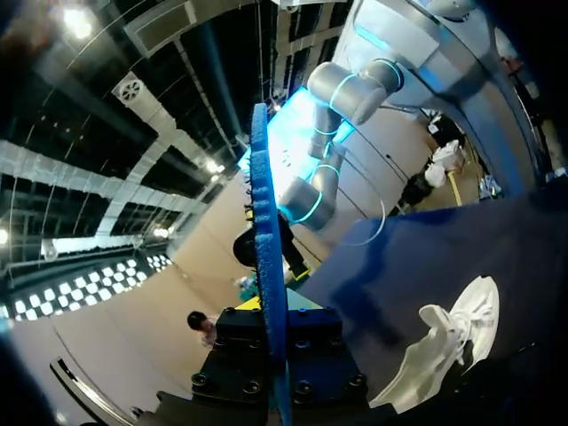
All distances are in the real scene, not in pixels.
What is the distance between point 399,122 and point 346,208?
159.4cm

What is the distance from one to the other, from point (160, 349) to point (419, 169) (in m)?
4.024

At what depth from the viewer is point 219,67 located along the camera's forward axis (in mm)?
3481

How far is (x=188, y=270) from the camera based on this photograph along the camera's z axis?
100.20 inches

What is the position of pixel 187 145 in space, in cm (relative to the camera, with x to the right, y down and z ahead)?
(-277.1, -212.6, 472.0)

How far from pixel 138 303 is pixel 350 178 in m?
3.049

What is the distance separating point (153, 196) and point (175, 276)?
3.644m

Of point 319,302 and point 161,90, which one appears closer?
point 319,302

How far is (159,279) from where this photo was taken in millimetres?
2154

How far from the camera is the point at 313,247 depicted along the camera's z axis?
2335 millimetres

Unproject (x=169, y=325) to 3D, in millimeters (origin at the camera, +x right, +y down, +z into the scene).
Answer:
(-1369, 1315, 1710)

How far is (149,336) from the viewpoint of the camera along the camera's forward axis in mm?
1344

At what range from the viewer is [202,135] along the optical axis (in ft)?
16.502

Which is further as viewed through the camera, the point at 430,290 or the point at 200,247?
the point at 200,247

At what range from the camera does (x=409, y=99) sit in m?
0.434

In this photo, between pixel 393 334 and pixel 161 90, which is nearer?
pixel 393 334

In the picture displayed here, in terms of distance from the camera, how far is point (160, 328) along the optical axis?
155.7 centimetres

